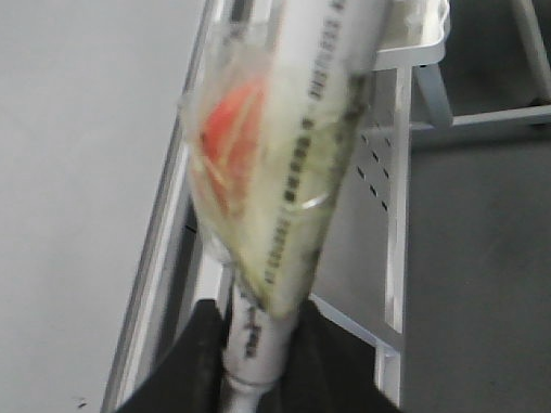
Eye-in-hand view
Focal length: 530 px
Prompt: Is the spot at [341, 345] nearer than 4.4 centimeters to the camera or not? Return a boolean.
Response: False

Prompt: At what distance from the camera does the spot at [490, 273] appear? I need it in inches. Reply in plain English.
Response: Seen from the camera, the spot at [490, 273] lies at a depth of 36.0 inches.

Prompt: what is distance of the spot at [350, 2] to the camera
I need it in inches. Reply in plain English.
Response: The camera is separated from the spot at [350, 2] by 2.9 inches.

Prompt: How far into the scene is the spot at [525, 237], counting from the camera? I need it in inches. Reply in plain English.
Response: The spot at [525, 237] has a depth from the camera of 35.8 inches.

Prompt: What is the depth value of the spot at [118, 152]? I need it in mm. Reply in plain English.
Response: The depth of the spot at [118, 152] is 204 millimeters.

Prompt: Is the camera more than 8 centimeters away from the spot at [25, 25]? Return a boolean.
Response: True

